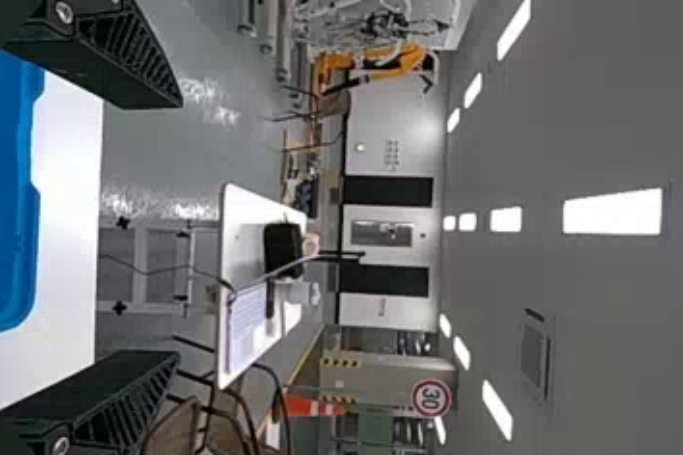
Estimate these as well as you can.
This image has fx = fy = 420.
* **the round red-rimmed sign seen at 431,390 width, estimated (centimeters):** 42
